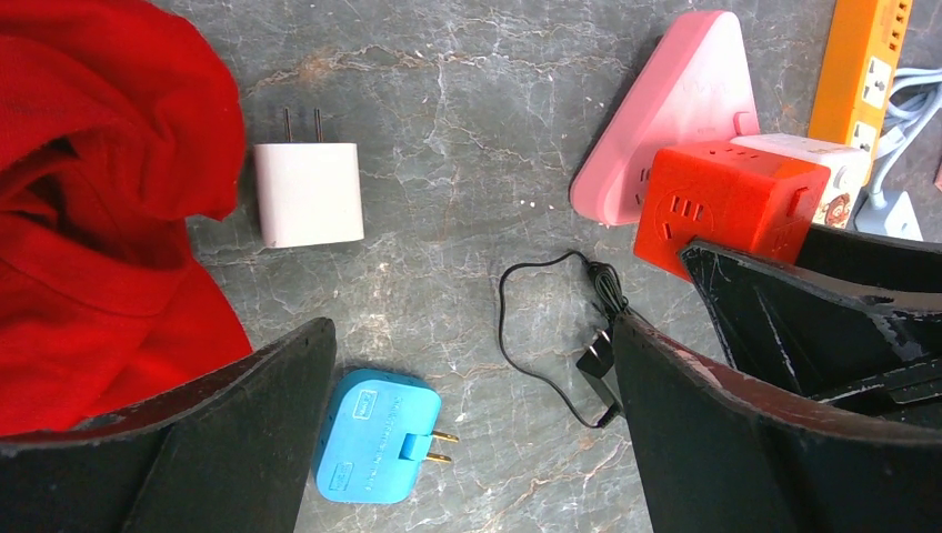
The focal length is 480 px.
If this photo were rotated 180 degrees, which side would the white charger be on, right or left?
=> right
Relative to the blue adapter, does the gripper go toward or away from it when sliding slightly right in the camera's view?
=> away from
